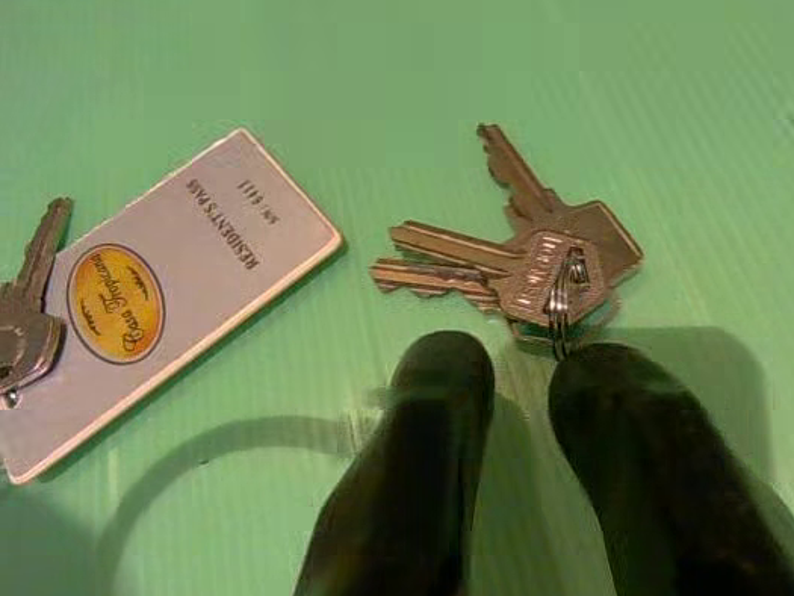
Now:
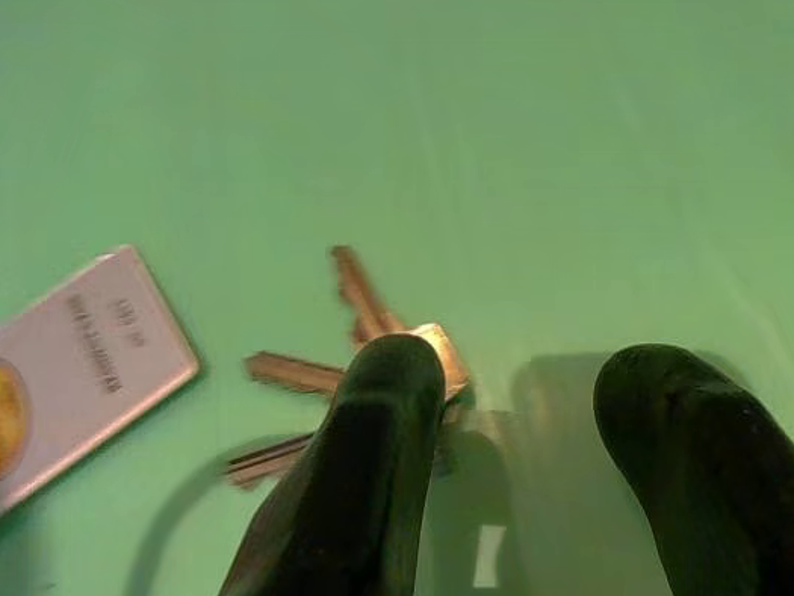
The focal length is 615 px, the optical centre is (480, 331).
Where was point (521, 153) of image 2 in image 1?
[661, 20]
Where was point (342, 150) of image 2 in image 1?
[464, 26]
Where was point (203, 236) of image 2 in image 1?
[323, 116]
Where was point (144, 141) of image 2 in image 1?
[243, 29]
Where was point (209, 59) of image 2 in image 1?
out of view
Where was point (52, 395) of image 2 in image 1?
[183, 276]
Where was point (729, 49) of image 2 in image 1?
out of view
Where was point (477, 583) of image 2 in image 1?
hidden
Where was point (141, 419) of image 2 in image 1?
[282, 297]
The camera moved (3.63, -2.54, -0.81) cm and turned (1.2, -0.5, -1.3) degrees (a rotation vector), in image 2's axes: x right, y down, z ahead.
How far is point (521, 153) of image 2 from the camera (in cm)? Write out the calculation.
Same point in image 1: (661, 20)
Lens distortion: small
Corrected for the turn = (661, 20) rotated by (-1.2, 0.5, 1.3) degrees = (672, 39)
Disparity in x = 672 - 521 = 151 px
Pixels from centre = 672 - 480 = 192 px
Depth = (focal length · move right - pixels from centre · move ahead) / disparity = (615 · 3.63 - 192 · (-0.81)) / 151 = (2232.45 - (-155.52)) / 151 = 2387.97 / 151 = 15.8 cm
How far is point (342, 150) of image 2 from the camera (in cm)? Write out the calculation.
Same point in image 1: (464, 26)
Lens distortion: small
Corrected for the turn = (464, 26) rotated by (-1.2, 0.5, 1.3) degrees = (476, 42)
Disparity in x = 476 - 342 = 134 px
Pixels from centre = 476 - 480 = -4 px
Depth = (focal length · move right - pixels from centre · move ahead) / disparity = (615 · 3.63 - (-4) · (-0.81)) / 134 = (2232.45 - 3.24) / 134 = 2229.21 / 134 = 16.6 cm
